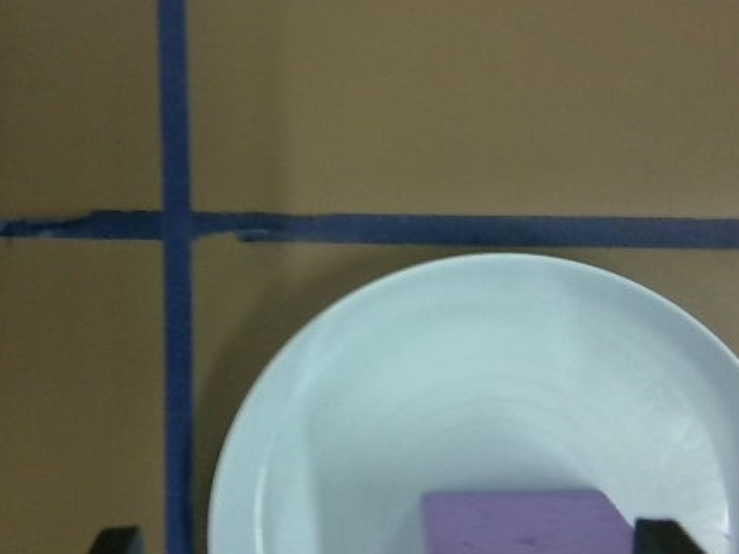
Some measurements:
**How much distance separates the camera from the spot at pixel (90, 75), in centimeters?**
26.3 cm or so.

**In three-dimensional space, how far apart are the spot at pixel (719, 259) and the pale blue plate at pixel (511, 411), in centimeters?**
The distance is about 8.2 cm.

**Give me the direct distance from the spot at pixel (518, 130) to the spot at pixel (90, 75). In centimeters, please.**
Around 14.4 cm, point to point.

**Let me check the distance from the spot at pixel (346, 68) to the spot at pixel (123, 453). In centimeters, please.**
Somewhere around 15.1 cm.

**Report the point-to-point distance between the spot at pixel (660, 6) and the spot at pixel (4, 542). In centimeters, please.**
Somewhere around 28.5 cm.

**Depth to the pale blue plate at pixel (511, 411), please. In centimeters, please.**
26.3 cm from the camera.

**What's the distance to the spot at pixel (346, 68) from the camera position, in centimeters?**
It's about 26.1 cm away.

